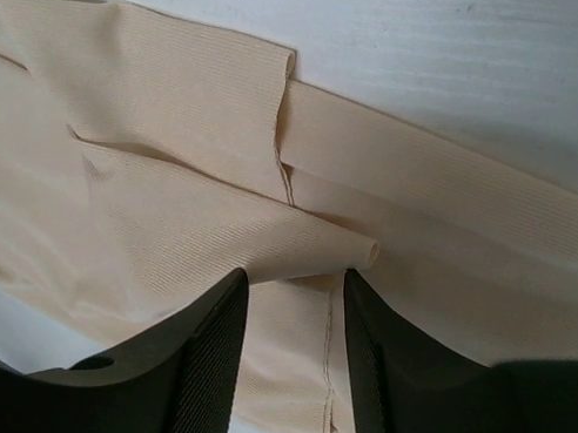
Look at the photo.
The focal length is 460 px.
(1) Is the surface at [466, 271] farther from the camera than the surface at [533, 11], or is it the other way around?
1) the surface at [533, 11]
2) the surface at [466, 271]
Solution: 2) the surface at [466, 271]
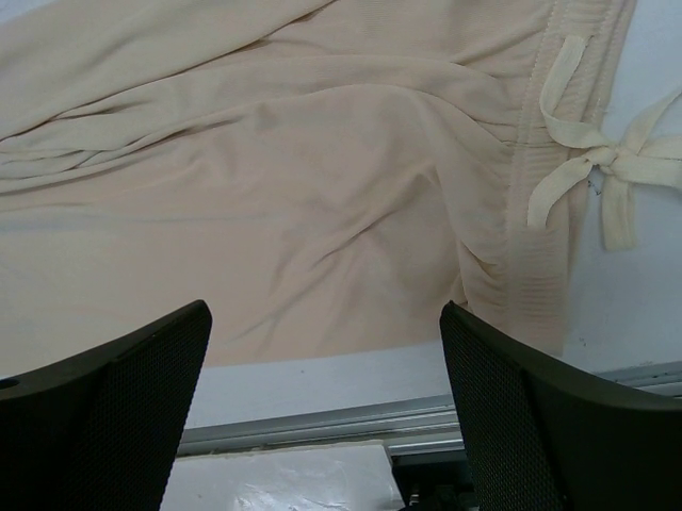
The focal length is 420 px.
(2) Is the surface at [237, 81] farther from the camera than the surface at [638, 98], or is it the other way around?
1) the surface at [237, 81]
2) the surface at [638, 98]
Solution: 1) the surface at [237, 81]
